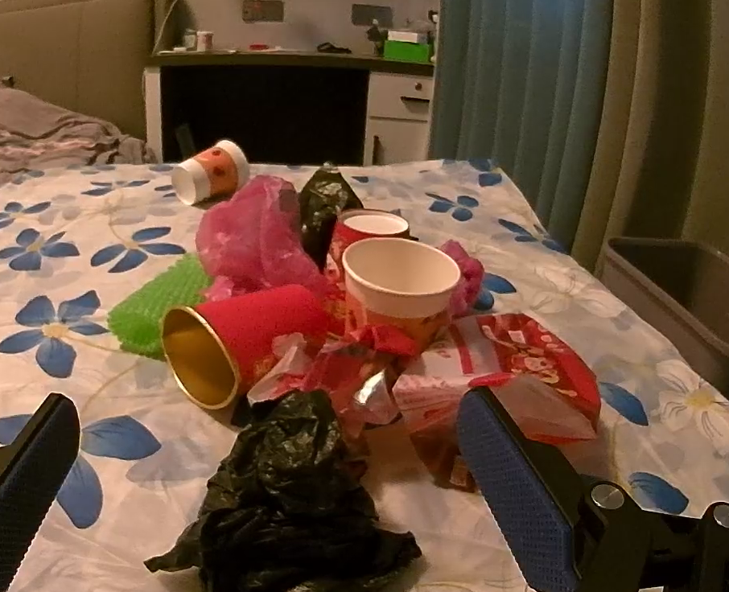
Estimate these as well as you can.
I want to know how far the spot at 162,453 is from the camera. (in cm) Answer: about 24.7cm
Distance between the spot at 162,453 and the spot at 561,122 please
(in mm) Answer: about 807mm
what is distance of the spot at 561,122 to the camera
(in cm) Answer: about 78.2cm
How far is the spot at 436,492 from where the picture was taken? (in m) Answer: about 0.253m
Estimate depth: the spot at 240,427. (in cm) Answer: about 27.6cm
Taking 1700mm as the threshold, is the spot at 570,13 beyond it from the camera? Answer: no
